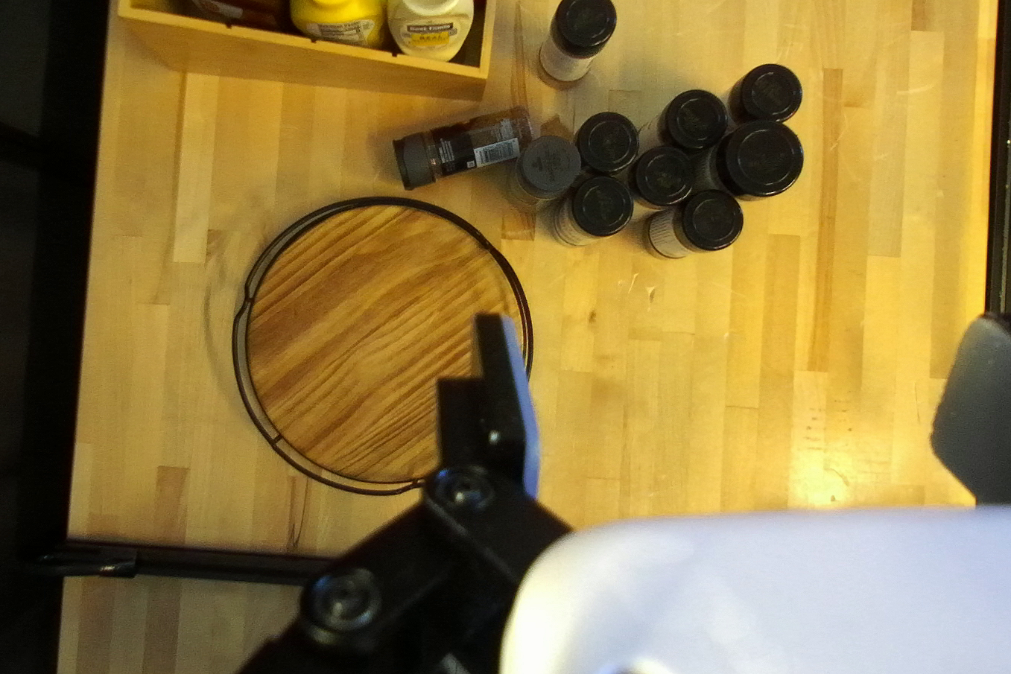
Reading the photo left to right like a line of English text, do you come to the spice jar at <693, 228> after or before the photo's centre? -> after
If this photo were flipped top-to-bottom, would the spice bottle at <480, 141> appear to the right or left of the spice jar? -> left
